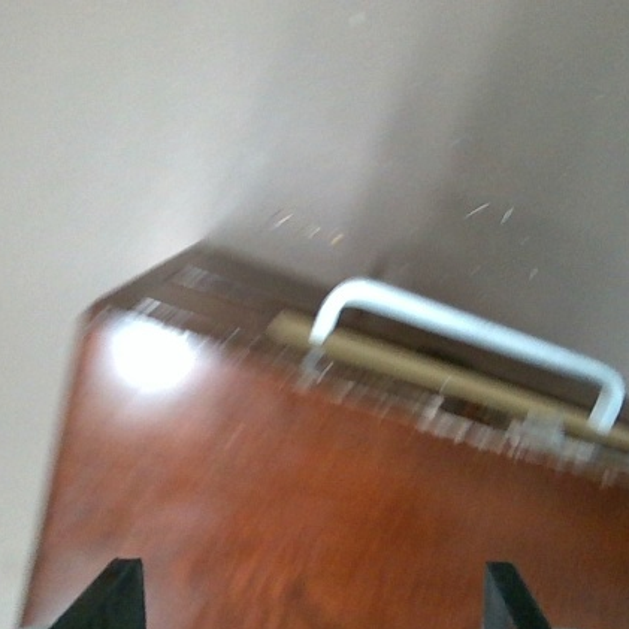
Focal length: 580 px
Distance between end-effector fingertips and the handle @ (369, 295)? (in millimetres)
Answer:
162
